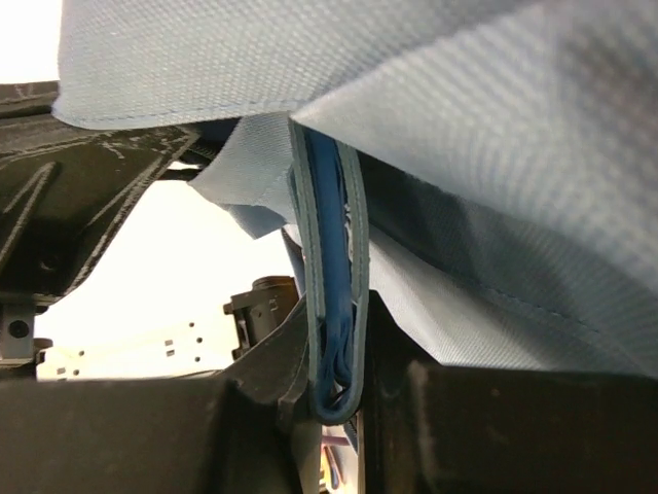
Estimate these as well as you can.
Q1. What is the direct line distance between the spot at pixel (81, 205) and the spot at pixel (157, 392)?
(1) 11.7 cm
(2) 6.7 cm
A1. (1) 11.7 cm

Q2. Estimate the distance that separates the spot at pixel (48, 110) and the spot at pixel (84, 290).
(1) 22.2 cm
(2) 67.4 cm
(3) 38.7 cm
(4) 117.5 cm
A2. (2) 67.4 cm

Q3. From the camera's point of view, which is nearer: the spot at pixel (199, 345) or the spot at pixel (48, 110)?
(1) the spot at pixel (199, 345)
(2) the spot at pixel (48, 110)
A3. (2) the spot at pixel (48, 110)

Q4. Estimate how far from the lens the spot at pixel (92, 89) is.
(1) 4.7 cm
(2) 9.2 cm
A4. (2) 9.2 cm

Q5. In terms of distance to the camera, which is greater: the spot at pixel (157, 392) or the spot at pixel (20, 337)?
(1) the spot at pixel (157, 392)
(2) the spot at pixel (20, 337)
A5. (2) the spot at pixel (20, 337)

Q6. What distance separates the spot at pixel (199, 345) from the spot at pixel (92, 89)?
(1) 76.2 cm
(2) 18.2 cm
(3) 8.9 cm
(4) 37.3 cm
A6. (4) 37.3 cm

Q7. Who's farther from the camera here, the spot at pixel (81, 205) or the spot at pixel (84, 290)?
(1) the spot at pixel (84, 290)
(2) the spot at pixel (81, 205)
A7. (1) the spot at pixel (84, 290)

